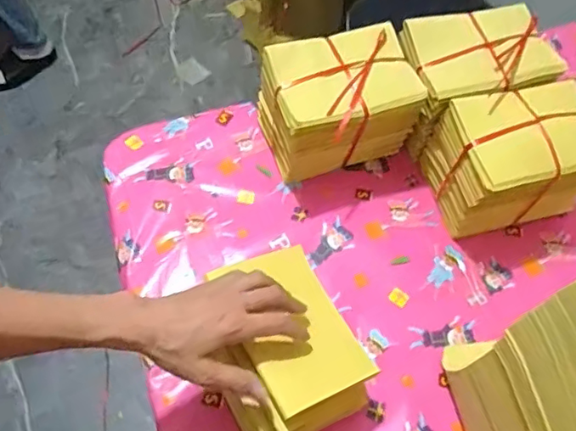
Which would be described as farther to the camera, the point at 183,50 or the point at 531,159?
the point at 183,50

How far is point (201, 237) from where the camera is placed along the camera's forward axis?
2.305ft

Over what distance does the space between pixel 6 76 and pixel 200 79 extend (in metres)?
0.568

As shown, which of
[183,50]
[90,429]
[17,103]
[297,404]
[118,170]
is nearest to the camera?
[297,404]

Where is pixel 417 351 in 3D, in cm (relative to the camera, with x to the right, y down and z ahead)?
(14.6, 15.4, 64.8)

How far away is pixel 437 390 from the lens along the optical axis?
0.628 metres

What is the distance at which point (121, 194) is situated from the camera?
722 mm

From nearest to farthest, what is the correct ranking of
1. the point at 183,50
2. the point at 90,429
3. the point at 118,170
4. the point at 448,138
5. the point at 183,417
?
the point at 183,417 → the point at 448,138 → the point at 118,170 → the point at 90,429 → the point at 183,50

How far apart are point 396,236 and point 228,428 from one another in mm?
300

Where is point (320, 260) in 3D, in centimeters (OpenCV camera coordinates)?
(4.0, 5.5, 69.7)

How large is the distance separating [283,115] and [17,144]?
4.073 feet

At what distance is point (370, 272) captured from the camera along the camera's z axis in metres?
0.691

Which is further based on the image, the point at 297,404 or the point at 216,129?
the point at 216,129

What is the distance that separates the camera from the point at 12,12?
1572 mm

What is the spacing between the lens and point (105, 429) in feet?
4.292

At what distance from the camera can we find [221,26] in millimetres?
1812

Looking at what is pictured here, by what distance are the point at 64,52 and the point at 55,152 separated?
34.9 centimetres

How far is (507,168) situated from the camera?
23.96 inches

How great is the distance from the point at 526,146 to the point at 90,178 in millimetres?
1309

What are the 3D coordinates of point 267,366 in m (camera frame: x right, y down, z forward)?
(-0.018, 0.135, 0.511)

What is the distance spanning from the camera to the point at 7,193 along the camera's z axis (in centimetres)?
160.0
